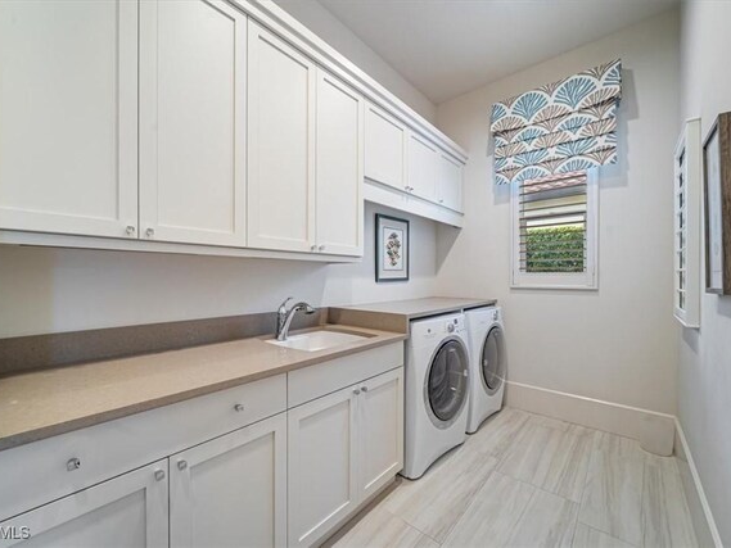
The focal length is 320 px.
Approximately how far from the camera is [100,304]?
3.99ft

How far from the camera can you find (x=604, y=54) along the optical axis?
2548mm

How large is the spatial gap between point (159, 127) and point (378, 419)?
5.25ft

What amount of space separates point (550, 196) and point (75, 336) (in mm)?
3235

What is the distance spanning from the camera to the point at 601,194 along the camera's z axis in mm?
2582

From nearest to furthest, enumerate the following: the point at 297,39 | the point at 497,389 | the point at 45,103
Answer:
the point at 45,103 < the point at 297,39 < the point at 497,389

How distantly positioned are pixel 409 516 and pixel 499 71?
3.40 m

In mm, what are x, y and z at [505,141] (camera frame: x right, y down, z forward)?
(1221, -1165, 2895)

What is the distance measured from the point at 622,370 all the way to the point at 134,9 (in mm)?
3445

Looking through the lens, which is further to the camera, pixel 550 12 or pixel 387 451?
pixel 550 12

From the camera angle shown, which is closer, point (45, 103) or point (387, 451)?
point (45, 103)

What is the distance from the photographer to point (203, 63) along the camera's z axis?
1212 mm

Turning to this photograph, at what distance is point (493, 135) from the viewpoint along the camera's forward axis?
2.99 metres

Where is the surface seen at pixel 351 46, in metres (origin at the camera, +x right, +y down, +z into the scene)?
(-0.11, -1.70, 2.40)

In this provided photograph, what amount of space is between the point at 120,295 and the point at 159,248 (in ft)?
1.12

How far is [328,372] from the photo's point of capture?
138 centimetres

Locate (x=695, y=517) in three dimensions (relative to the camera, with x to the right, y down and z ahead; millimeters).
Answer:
(1517, 1126, 1559)

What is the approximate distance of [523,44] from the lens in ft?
8.40

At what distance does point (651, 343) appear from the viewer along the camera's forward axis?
2.40 meters

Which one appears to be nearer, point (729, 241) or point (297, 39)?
point (729, 241)

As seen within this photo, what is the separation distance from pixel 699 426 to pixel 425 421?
128 cm

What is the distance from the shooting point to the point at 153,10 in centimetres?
108

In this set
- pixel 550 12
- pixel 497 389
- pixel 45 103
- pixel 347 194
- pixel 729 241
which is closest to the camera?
pixel 45 103
